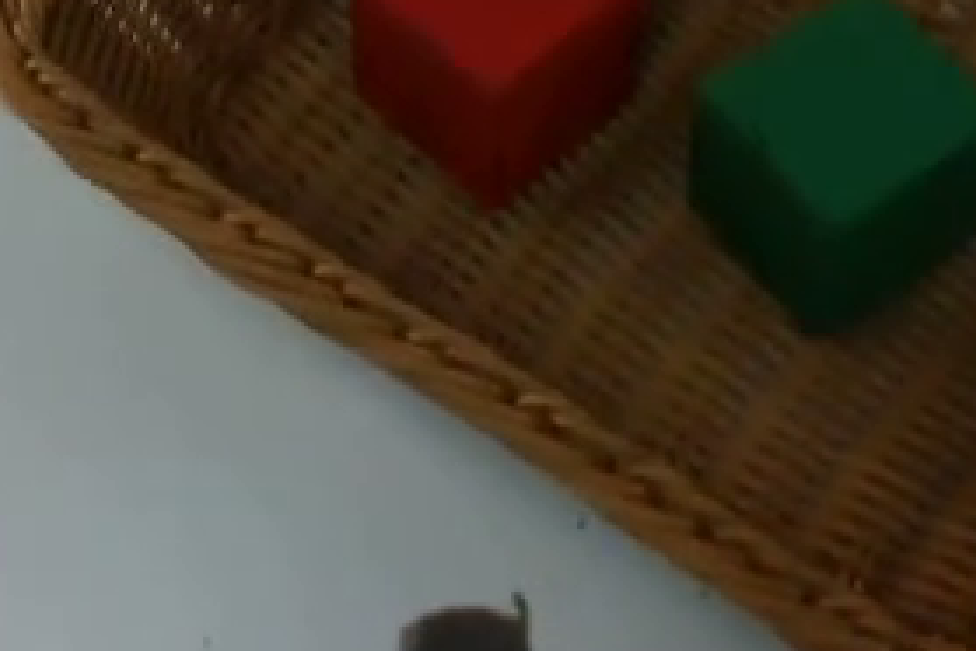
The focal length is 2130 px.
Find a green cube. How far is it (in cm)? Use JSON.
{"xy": [848, 148], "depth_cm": 45.7}
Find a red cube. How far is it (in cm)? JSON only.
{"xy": [498, 19], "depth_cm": 47.9}
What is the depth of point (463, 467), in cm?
48.9
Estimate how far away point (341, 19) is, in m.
0.544
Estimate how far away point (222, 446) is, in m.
0.494
